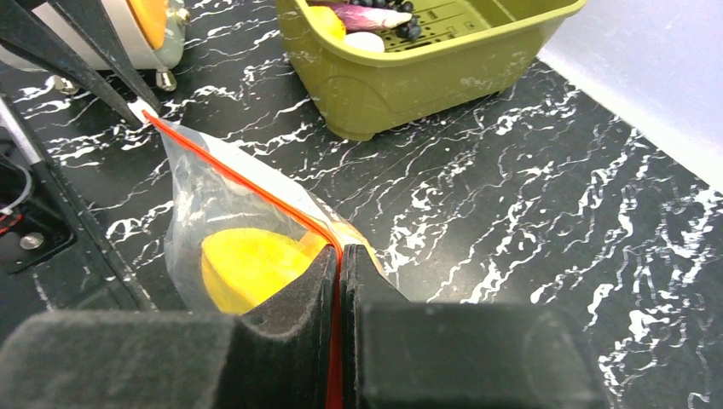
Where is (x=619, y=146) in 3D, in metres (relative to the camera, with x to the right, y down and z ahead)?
(0.405, -0.096, 0.576)

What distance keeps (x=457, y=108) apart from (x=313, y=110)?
22.1 cm

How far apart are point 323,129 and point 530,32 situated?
28.7 cm

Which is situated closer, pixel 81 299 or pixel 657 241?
pixel 81 299

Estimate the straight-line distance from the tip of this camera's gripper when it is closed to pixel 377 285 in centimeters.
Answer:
5.1

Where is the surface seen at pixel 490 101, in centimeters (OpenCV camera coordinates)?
(20.4, -16.9, 58.4)

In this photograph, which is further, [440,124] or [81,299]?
[440,124]

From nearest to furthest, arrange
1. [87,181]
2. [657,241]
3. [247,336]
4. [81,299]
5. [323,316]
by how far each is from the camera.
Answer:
[247,336] < [323,316] < [81,299] < [87,181] < [657,241]

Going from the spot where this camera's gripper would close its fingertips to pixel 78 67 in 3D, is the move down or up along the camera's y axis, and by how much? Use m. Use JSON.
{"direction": "up", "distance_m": 0.088}

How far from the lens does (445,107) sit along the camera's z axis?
524 mm

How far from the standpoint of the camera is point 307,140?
1.670 feet

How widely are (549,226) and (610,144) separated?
0.667 ft

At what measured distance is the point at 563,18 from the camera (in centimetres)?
44.0

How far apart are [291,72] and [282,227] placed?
0.43m

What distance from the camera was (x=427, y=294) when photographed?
431 mm

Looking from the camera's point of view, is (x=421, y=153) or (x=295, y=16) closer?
(x=295, y=16)

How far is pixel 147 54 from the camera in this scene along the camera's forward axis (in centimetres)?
42.8

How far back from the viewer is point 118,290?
39.4cm

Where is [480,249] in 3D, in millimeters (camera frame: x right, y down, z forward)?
(149, 52, 466)

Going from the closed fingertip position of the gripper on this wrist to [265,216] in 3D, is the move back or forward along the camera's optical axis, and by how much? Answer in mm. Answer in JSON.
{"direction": "forward", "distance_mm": 53}

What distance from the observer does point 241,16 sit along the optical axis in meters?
0.60

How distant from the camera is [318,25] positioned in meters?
0.37

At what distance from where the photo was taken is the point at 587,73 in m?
0.62

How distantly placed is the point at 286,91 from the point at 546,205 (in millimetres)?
404

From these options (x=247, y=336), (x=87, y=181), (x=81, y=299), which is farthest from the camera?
(x=87, y=181)

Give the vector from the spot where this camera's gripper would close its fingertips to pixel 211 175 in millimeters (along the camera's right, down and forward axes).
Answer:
(-82, -36, 70)

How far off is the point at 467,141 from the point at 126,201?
0.46 m
